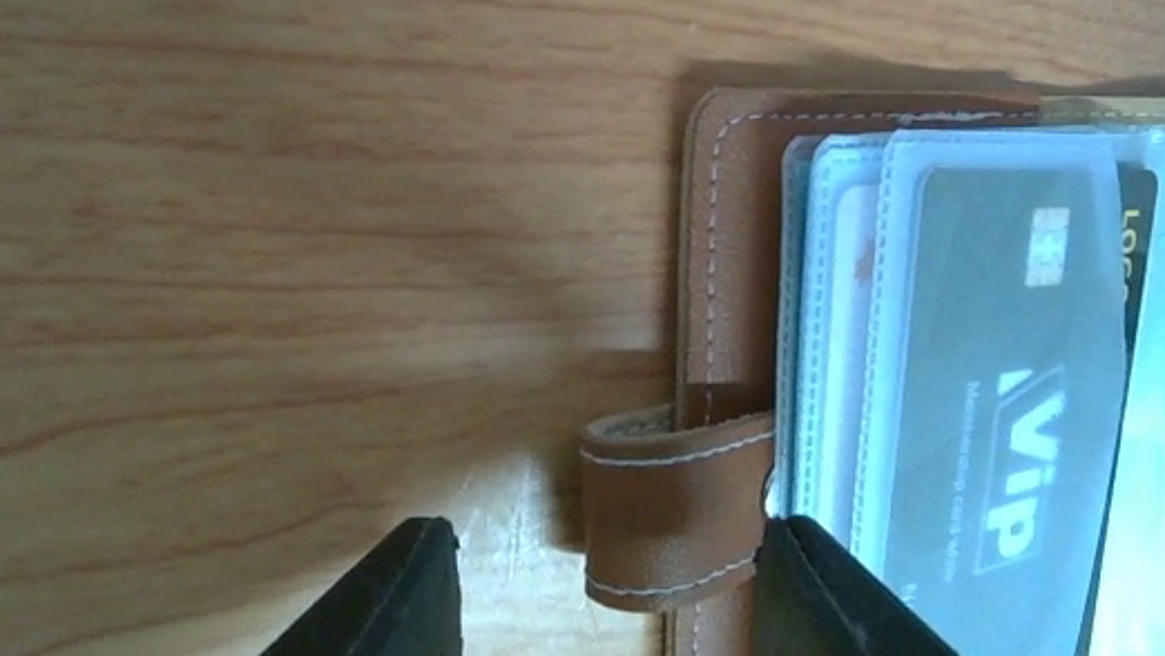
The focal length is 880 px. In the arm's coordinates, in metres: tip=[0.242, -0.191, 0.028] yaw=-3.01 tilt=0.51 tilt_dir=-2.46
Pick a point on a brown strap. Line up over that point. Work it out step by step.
Brown strap: at (668, 494)
Where the gripper would land: (544, 504)
Error right in the image ≈ 0.012 m
Error up in the image ≈ 0.005 m
Image right, in the arm's axes = (cos(yaw), sin(yaw)) = (cos(-3.01), sin(-3.01)) = (-0.991, -0.131)
Image up, in the arm's axes = (-sin(yaw), cos(yaw)) = (0.131, -0.991)
Move = error right * image right + error up * image up = 0.012 * (-0.991, -0.131) + 0.005 * (0.131, -0.991) = (-0.011, -0.007) m
New position = tip + move = (0.242, -0.191) + (-0.011, -0.007) = (0.231, -0.198) m
Distance to move = sqrt((-0.011)^2 + (-0.007)^2) = 0.013 m
Lined up already (within 0.02 m)? 0.013 < 0.02, so yes
